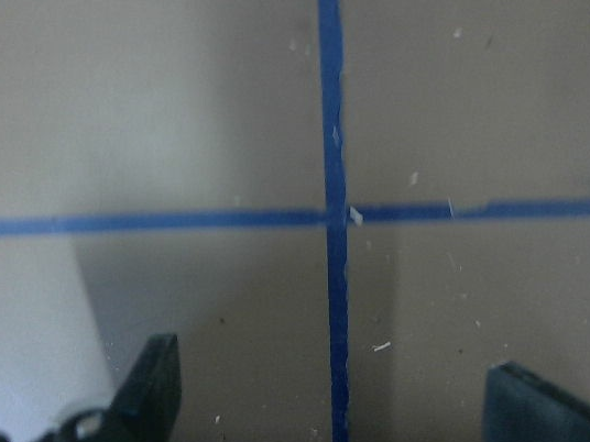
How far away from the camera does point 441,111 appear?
8.69 inches

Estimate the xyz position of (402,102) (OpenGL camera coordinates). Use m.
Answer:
(0.046, 0.051, -0.220)

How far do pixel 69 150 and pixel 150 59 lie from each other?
0.059 m

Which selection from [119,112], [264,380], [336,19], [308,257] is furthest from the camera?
[264,380]

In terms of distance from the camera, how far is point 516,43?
208 mm

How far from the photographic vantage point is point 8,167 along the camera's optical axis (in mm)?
245

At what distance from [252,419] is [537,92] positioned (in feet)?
0.739

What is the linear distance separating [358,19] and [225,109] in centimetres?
6.8

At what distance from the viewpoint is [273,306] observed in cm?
26.5

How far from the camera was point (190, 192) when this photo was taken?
0.798 feet

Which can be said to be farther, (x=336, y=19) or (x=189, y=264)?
(x=189, y=264)

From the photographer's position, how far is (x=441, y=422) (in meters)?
0.288

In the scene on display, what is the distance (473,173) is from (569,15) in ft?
0.236

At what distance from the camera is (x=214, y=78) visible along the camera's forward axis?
22.2cm

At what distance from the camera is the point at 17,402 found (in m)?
0.304

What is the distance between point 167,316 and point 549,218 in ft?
0.638

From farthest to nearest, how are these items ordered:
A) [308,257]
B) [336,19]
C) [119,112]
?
[308,257]
[119,112]
[336,19]

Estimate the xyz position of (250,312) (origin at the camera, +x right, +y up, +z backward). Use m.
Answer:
(-0.023, -0.048, -0.268)

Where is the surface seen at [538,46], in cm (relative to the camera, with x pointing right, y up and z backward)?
(9.9, 7.1, -20.8)

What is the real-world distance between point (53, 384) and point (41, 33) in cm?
19.3

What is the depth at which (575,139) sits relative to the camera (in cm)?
22.1

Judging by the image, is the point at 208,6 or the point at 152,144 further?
the point at 152,144
